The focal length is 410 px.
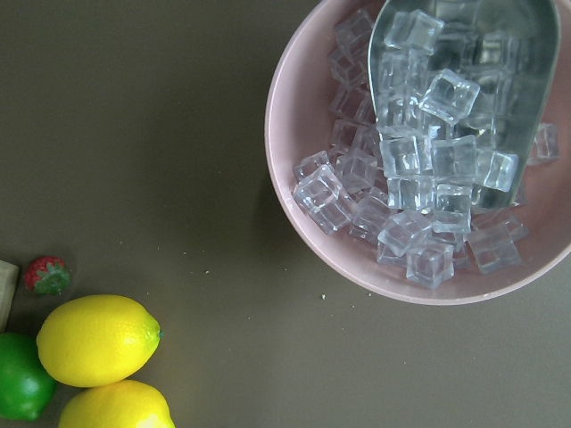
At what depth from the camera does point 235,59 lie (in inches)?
13.34

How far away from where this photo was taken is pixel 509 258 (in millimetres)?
253

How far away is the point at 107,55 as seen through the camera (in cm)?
34.6

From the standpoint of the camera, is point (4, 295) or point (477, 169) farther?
point (4, 295)

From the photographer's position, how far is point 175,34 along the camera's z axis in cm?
34.2

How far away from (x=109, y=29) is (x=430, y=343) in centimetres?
37.2

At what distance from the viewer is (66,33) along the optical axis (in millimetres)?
348

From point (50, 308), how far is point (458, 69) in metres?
0.367

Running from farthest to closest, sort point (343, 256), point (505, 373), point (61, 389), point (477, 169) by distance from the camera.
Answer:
point (61, 389) > point (505, 373) > point (343, 256) > point (477, 169)

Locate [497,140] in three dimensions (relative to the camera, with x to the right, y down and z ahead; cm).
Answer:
(12.4, -4.3, 24.3)

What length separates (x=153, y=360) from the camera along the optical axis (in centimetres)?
35.2

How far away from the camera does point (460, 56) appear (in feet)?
0.799

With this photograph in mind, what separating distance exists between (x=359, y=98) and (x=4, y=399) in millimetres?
349

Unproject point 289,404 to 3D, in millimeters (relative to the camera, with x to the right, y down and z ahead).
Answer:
(2, 160, 344)

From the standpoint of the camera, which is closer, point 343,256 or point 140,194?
point 343,256

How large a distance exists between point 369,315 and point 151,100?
0.254 meters

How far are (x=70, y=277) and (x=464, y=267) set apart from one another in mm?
311

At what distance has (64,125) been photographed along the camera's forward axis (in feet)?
1.151

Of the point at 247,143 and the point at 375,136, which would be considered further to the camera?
the point at 247,143

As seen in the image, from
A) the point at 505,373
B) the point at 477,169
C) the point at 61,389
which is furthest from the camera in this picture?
the point at 61,389

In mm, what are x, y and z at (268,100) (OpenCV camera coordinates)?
(-10, -65, 240)

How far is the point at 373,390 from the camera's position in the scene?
0.339 m

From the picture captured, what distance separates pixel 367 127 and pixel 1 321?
34.0 centimetres
